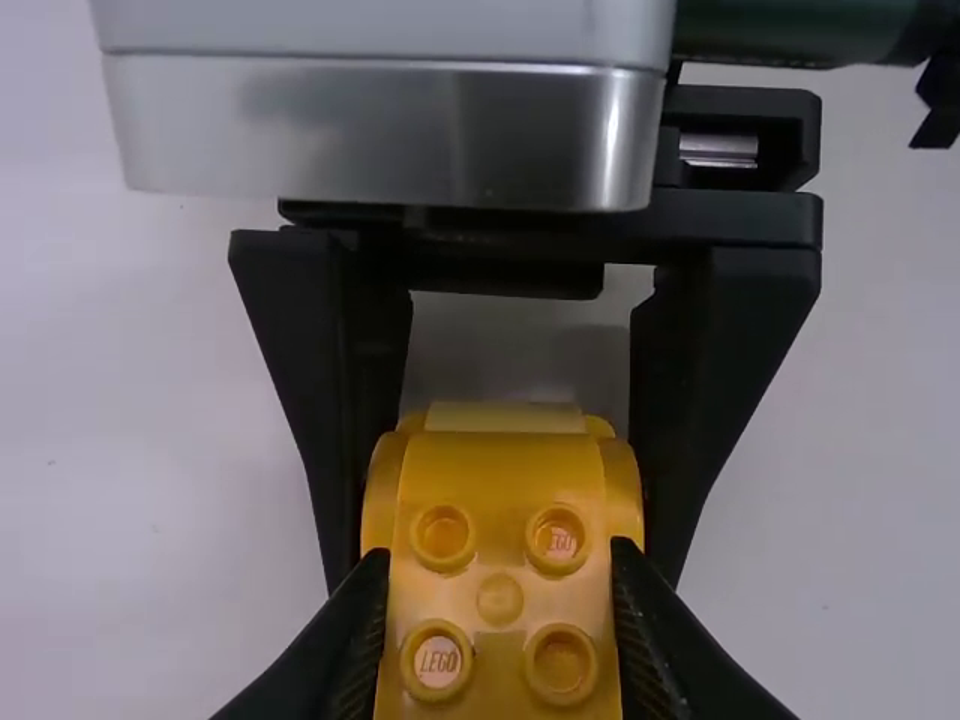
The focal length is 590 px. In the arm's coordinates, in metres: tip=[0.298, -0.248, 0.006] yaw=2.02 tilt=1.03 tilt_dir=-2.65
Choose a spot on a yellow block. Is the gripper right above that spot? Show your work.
Yellow block: pixel (495, 518)
Where the gripper would land: (495, 578)
Error right in the picture ≈ 0.000 m
Error up in the picture ≈ 0.005 m
Picture right, in the arm's axes = (cos(yaw), sin(yaw)) = (cos(2.02), sin(2.02)) = (-0.434, 0.901)
Picture up, in the arm's axes = (-sin(yaw), cos(yaw)) = (-0.901, -0.434)
Move = error right × picture right + error up × picture up = 0.000 × (-0.434, 0.901) + 0.005 × (-0.901, -0.434) = (-0.005, -0.002) m
New position = tip + move = (0.298, -0.248) + (-0.005, -0.002) = (0.293, -0.250) m
Length of the move = √((-0.005)² + (-0.002)²) = 0.005 m
Lined up (within 0.02 m)? 0.005 < 0.02, so yes
